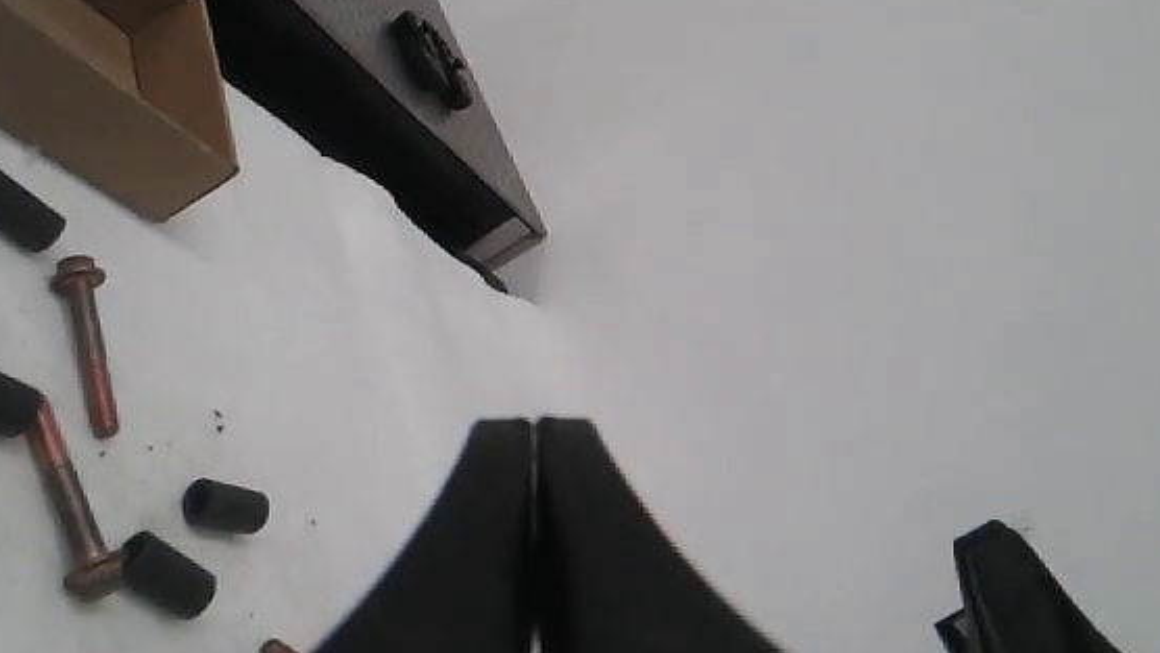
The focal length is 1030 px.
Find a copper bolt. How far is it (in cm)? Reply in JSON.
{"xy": [82, 276], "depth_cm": 40.3}
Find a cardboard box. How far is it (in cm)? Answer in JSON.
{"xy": [94, 69], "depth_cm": 42.6}
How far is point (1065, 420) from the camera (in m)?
0.816
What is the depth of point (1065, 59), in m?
0.923
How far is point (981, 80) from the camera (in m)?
0.953
